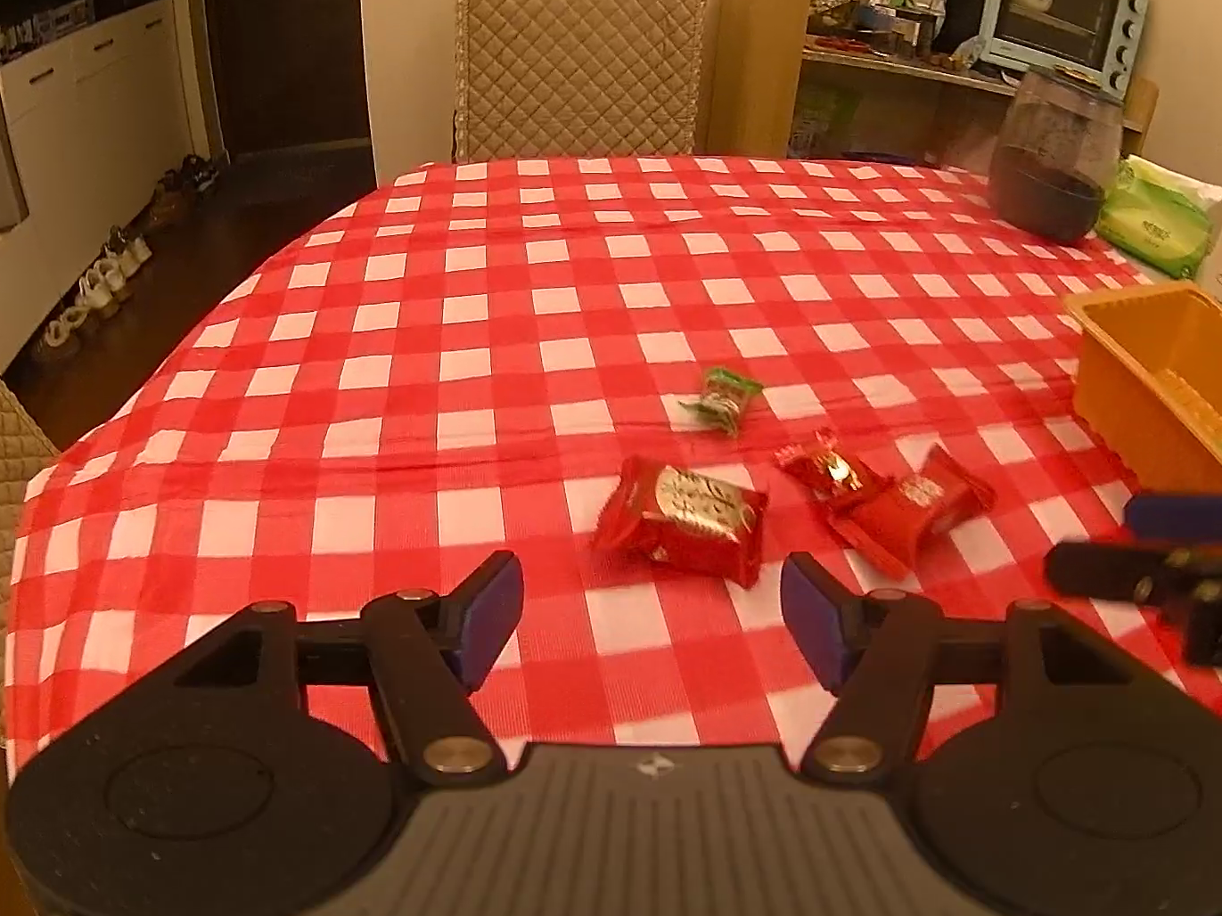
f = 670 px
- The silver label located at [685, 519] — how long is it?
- Estimated 4.1 cm.
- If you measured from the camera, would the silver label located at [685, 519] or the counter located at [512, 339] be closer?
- Pretty sure it's the silver label.
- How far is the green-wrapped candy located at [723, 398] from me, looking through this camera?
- Roughly 31.8 cm.
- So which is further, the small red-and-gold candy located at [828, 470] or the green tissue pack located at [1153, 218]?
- The green tissue pack, I'd say.
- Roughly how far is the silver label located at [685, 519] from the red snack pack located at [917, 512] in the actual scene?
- It comes to 9.8 cm.
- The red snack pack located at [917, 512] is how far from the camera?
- I'd estimate 25.6 cm.
